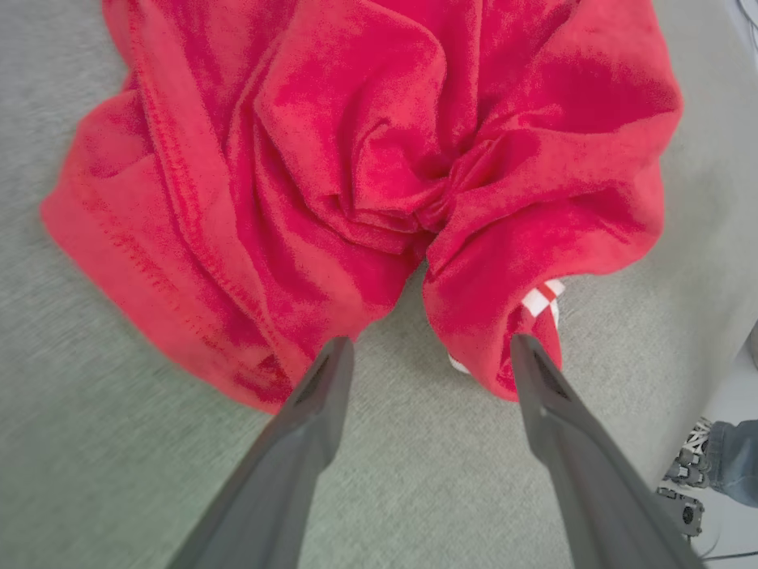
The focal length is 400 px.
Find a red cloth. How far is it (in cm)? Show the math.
Position in the image: (336, 139)
Edges: (43, 205), (662, 205)
Span in the image = 662 - 43 = 619 px
True span: about 23.4 cm
Distance = focal length * true span / span in the image = 400 * 23.4 / 619 = 15.1 cm
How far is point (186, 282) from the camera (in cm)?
14.3
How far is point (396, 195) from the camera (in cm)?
16.3
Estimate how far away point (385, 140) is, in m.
0.16
